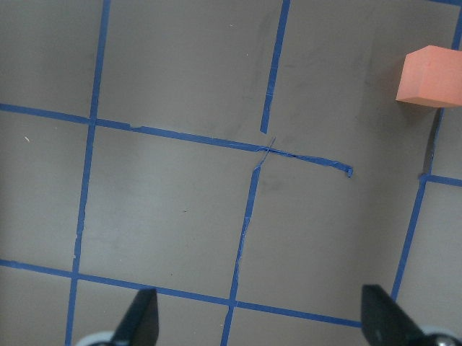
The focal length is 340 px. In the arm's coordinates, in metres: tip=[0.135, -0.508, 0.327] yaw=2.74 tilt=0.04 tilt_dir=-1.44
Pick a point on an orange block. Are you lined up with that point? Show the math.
Orange block: at (430, 82)
Going straight down, the gripper lands at: (247, 198)
Error right in the picture ≈ 0.222 m
Error up in the picture ≈ 0.145 m
Picture right, in the arm's axes = (cos(yaw), sin(yaw)) = (cos(2.74), sin(2.74)) = (-0.920, 0.391)
Picture up, in the arm's axes = (-sin(yaw), cos(yaw)) = (-0.391, -0.920)
Move = error right × picture right + error up × picture up = 0.222 × (-0.920, 0.391) + 0.145 × (-0.391, -0.920) = (-0.261, -0.047) m
New position = tip + move = (0.135, -0.508) + (-0.261, -0.047) = (-0.126, -0.555) m
Distance to move = √((-0.261)² + (-0.047)²) = 0.265 m
Lined up (within 0.02 m)? 0.265 ≥ 0.02, so no
